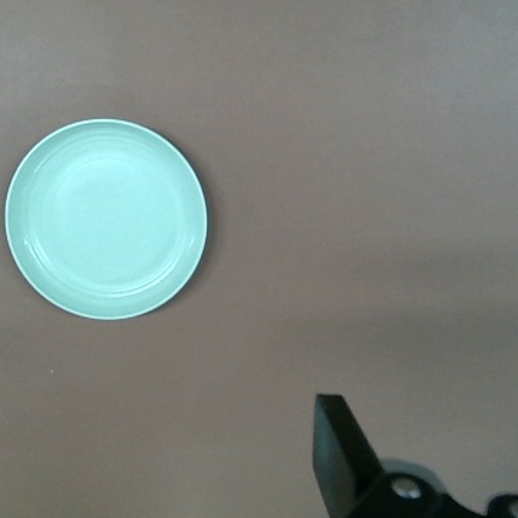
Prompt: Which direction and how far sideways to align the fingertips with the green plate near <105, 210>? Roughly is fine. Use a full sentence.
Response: The side offset from the fingertips to the green plate near <105, 210> works out to 7 cm to the left.

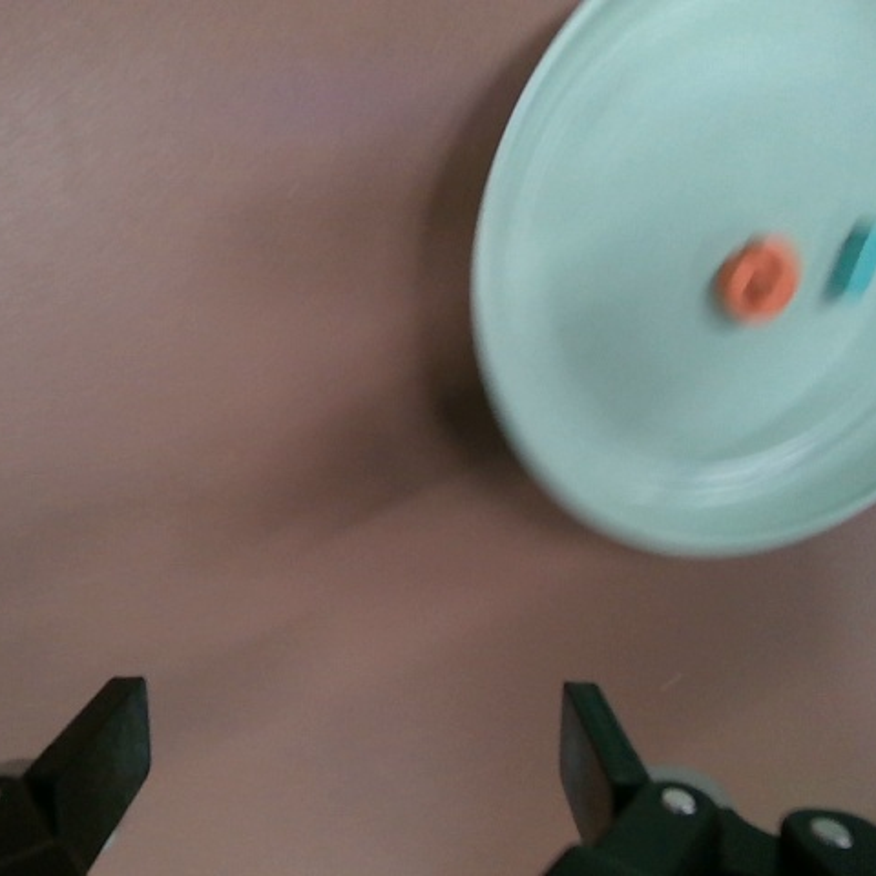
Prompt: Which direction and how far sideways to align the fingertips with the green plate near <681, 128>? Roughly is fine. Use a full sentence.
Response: The side offset from the fingertips to the green plate near <681, 128> works out to 10 cm to the right.

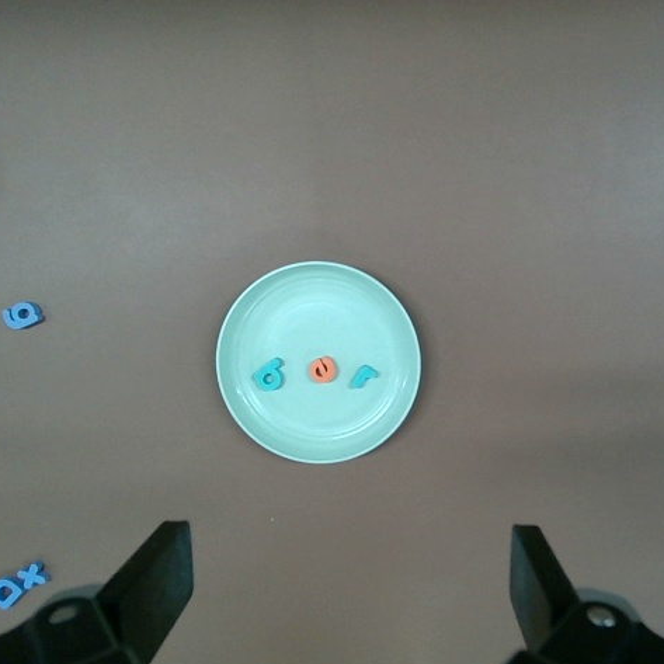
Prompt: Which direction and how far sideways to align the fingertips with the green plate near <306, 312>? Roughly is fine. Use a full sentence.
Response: The side offset from the fingertips to the green plate near <306, 312> works out to 7 cm to the left.

